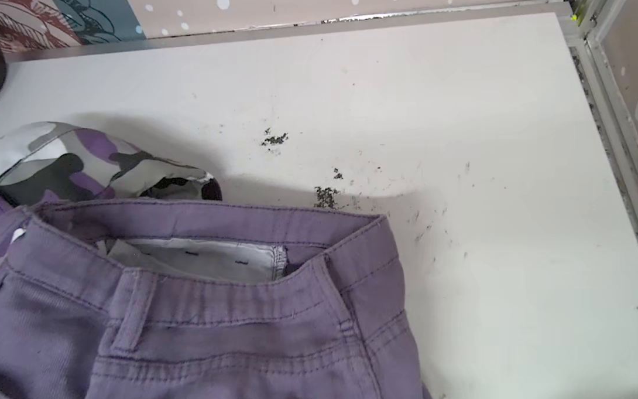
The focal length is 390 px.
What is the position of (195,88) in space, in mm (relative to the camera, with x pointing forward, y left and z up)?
(475, 141, 118)

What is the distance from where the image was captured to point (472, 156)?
392 mm

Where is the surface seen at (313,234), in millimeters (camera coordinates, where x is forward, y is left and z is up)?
(343, 3, -29)

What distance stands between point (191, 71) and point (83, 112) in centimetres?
12.8

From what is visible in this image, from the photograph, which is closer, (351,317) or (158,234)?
(351,317)

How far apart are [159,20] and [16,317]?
0.40m

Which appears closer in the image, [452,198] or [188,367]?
[188,367]

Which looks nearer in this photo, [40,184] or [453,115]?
[40,184]

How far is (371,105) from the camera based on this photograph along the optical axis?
436 millimetres

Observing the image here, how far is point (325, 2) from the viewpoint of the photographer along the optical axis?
1.670ft

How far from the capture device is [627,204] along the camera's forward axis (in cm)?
36.9

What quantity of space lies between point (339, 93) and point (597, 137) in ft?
0.89

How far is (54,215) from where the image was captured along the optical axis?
299 mm

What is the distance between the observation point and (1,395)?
0.23m

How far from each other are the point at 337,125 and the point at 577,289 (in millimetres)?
272

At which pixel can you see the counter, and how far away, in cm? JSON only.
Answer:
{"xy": [487, 181], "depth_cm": 37.8}

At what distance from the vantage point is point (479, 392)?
0.30 m

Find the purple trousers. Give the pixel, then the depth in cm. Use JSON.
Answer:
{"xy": [214, 364], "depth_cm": 25.9}

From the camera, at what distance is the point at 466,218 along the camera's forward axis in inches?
14.35
